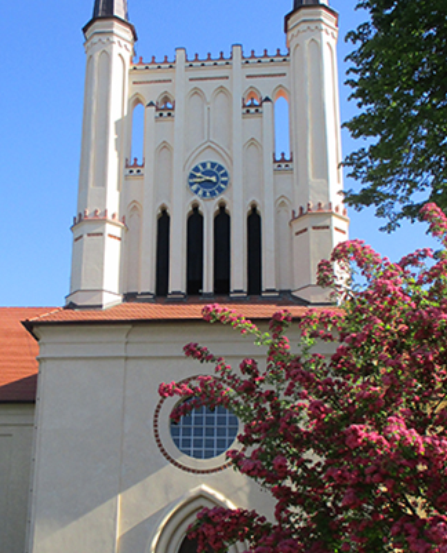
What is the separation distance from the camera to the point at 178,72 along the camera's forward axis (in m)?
22.5

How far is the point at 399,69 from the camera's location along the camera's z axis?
14.2 metres

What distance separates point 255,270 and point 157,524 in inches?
291

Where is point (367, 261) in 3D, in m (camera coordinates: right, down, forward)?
(2.02, -0.21, 10.77)

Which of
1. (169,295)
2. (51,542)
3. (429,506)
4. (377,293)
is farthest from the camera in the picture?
(169,295)

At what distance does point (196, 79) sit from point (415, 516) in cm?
1660

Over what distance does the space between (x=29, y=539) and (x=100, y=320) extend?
541cm

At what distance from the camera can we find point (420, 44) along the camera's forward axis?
14.0m

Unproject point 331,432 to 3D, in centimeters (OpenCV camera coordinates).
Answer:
(136, 196, 950)

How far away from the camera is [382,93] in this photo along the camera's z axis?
1436 centimetres

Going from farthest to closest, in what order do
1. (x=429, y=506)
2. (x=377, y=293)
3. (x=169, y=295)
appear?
(x=169, y=295), (x=377, y=293), (x=429, y=506)

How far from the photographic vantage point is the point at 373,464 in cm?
817

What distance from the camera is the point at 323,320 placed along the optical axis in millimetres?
10938

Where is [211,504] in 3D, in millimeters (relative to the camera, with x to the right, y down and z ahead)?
(-268, 5234, 17163)

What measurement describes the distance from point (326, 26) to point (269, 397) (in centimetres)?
1535

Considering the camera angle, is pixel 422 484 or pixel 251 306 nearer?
pixel 422 484

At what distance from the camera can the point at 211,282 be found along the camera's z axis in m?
20.4

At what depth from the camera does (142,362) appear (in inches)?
725

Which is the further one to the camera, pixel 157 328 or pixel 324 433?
pixel 157 328

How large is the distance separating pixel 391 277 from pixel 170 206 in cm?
1177

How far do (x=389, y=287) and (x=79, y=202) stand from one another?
42.3 feet

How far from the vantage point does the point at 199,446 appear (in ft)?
58.4

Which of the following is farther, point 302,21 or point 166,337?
point 302,21
